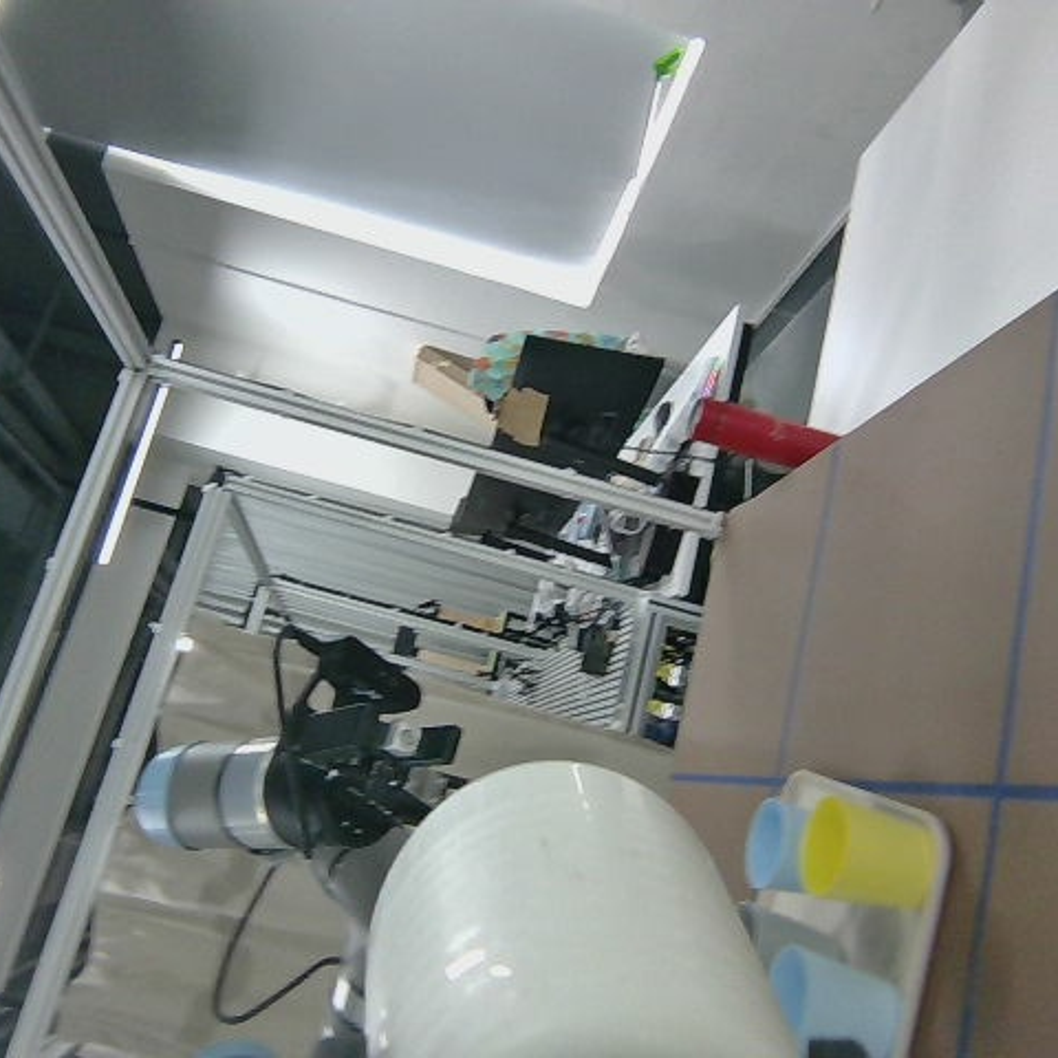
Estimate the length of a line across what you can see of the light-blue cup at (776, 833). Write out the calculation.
True span ≈ 7.0 cm
Edges: (773, 888), (778, 800)
Span in the image = √((778 − 773)² + (888 − 800)²) = 88 px
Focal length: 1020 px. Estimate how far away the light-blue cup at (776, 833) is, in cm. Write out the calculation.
Distance = focal length × true span ÷ span in the image = 1020 × 7.0 ÷ 88 = 81.1 cm
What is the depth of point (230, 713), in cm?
197.3
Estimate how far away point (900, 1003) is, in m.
0.724
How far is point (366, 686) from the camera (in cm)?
74.6
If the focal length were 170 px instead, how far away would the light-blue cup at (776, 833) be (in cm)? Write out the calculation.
Distance = focal length × true span ÷ span in the image = 170 × 7.0 ÷ 88 = 13.5 cm
